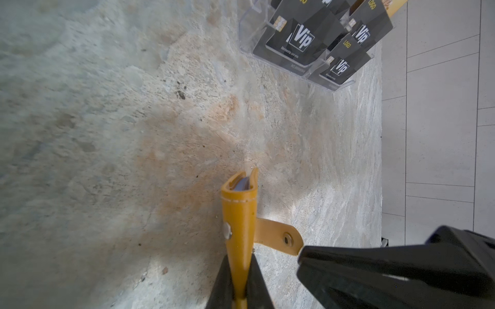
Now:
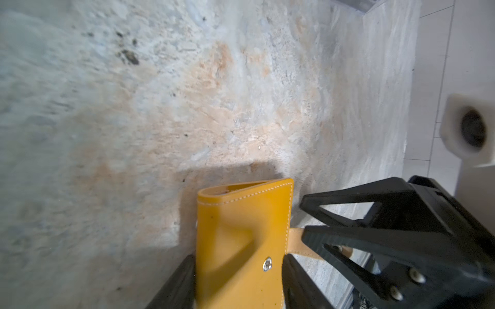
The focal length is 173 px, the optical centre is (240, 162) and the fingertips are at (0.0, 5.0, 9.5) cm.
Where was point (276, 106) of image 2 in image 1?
[266, 141]
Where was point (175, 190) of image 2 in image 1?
[190, 182]
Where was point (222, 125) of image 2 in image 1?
[227, 145]
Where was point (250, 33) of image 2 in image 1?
[252, 92]
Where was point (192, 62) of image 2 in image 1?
[214, 103]
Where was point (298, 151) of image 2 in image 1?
[281, 178]
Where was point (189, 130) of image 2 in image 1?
[206, 143]
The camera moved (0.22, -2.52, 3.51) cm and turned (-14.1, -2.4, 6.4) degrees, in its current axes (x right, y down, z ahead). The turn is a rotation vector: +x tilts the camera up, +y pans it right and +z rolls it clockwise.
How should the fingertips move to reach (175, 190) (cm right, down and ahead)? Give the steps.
Same point in image 1: (190, 182)
Lens distortion: small
With the camera's turn undone = (190, 182) rotated by (14.1, 2.4, -6.4) degrees = (198, 144)
Parallax in y = 144 − 190 = -46 px
Pixels from centre = 144 − 162 = -18 px
Depth = (focal length × move down − pixels from centre × move ahead) ÷ parallax = (173 × (-2.52) − (-18) × 3.51) ÷ (-46) = (-435.96 − (-63.18)) ÷ (-46) = -372.78 ÷ (-46) = 8.1 cm
Right of the camera = (x − centre x) × depth ÷ focal length = (175 − 240) × 8.1 ÷ 173 = -3.0 cm
Down from the camera = (y − centre y) × depth ÷ focal length = (190 − 162) × 8.1 ÷ 173 = 1.3 cm
Offset = (right, down, depth) − fingertips = (-3.0, 1.3, 8.1) − (0.0, 5.0, 9.5) = (-3.0, -3.7, -1.4) cm
Would closing now pinch that exact spot? no
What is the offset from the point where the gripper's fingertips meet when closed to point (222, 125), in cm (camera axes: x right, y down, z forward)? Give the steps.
Same point in image 1: (227, 145)
Lens distortion: small
With the camera's turn undone = (227, 145) rotated by (14.1, 2.4, -6.4) degrees = (229, 101)
Parallax in y = 101 − 125 = -24 px
Pixels from centre = 101 − 162 = -61 px
Depth = (focal length × move down − pixels from centre × move ahead) ÷ parallax = (173 × (-2.52) − (-61) × 3.51) ÷ (-24) = (-435.96 − (-214.11)) ÷ (-24) = -221.85 ÷ (-24) = 9.2 cm
Right of the camera ≈ -1.0 cm
Down from the camera ≈ -1.8 cm
Offset = (right, down, depth) − fingertips = (-1.0, -1.8, 9.2) − (0.0, 5.0, 9.5) = (-1.0, -6.8, -0.3) cm
Would closing now pinch that exact spot? no
